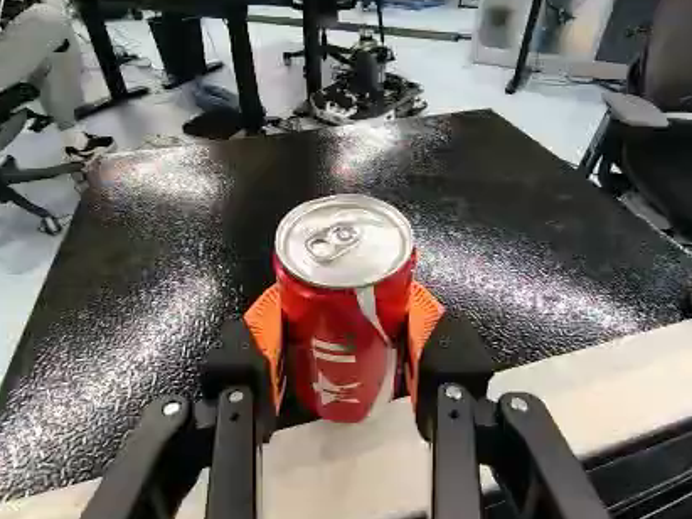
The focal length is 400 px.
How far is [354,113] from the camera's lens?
7.390 ft

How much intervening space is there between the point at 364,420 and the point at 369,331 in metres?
0.078

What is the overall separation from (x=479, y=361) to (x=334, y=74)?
2.921m

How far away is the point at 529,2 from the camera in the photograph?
2905 mm

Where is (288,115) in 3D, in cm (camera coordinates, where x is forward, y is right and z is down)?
(245.5, -35.6, -89.5)

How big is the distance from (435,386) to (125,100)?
3181mm

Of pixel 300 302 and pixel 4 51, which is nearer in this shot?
pixel 300 302

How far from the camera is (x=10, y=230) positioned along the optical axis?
63.03 inches

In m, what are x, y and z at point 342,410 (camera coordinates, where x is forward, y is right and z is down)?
(0.197, -0.002, 0.072)

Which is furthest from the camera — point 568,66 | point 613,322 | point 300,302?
point 568,66

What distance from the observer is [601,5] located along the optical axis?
267.0 centimetres

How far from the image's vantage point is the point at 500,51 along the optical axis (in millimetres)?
3170

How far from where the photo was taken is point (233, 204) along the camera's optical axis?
36.3 cm

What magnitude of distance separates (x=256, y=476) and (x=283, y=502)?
0.088 meters

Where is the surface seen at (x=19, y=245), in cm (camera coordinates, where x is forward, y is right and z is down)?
(153.1, -125.1, -5.5)

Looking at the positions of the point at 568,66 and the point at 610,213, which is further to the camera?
the point at 568,66

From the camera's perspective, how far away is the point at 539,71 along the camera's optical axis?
309.8 centimetres

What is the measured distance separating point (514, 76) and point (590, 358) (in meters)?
3.100

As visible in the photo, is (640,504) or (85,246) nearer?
(640,504)

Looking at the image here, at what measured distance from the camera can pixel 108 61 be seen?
2.434 meters

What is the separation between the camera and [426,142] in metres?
0.443

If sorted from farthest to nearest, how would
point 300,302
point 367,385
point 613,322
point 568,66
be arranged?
1. point 568,66
2. point 613,322
3. point 367,385
4. point 300,302

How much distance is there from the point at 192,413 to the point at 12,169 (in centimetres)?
206.5
